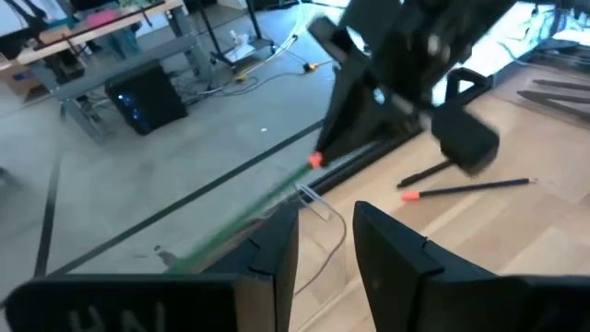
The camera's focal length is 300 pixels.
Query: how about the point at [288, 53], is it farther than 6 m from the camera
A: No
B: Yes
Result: A
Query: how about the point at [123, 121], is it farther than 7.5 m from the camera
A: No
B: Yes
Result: A
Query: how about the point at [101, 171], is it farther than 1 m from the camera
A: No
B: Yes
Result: B
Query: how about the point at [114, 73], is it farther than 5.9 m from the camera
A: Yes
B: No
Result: B
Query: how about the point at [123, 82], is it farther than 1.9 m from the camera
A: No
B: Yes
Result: B
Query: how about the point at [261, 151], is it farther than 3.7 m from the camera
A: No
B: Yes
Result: A
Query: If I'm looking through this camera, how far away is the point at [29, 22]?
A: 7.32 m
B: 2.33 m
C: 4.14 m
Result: B
